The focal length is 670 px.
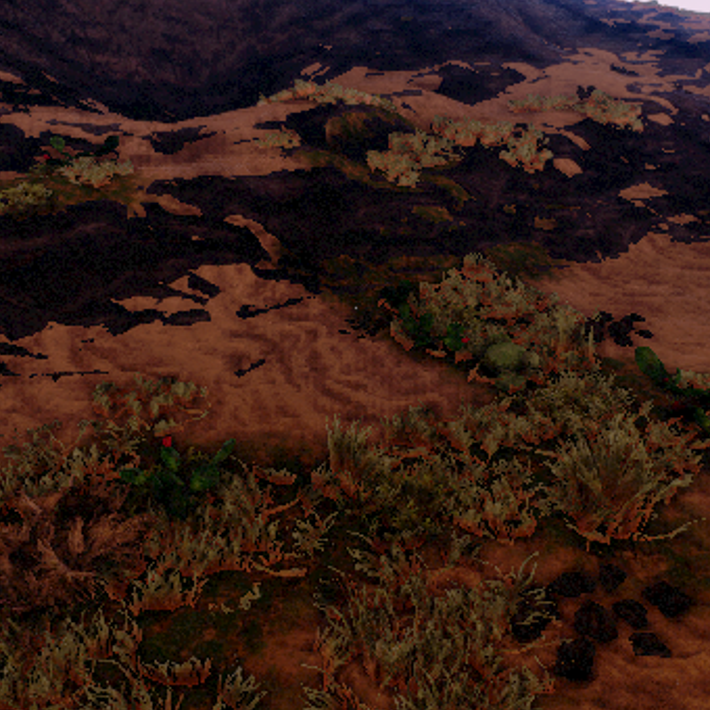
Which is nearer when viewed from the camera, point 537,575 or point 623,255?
point 537,575

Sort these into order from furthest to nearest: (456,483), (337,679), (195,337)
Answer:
(195,337) > (456,483) > (337,679)

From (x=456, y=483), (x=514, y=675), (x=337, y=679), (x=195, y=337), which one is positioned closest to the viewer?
(x=514, y=675)

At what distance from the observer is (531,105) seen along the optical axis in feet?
39.4

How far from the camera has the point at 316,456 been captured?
4390 mm

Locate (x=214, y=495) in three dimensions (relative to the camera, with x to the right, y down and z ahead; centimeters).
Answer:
(-83, 80, 395)

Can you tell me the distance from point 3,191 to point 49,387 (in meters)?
2.57

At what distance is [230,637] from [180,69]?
43.1 ft

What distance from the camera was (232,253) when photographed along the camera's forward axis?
6730mm

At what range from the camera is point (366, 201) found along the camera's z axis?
8048 millimetres

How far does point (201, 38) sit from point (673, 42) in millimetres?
11680

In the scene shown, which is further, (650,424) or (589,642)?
(650,424)

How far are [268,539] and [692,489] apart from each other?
2.34m

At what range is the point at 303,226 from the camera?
7.29 meters

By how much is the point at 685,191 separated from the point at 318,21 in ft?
29.7

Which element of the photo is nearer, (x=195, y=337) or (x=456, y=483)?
(x=456, y=483)

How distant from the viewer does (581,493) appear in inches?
146

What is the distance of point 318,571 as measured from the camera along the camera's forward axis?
3344 millimetres

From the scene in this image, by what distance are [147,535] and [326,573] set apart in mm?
1042

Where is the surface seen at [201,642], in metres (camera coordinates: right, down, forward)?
(-0.66, 1.20, 2.93)

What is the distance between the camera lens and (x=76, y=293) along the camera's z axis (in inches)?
227

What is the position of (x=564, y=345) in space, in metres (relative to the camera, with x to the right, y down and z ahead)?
(1.73, -0.10, 5.62)

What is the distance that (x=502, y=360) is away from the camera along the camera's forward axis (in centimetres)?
539
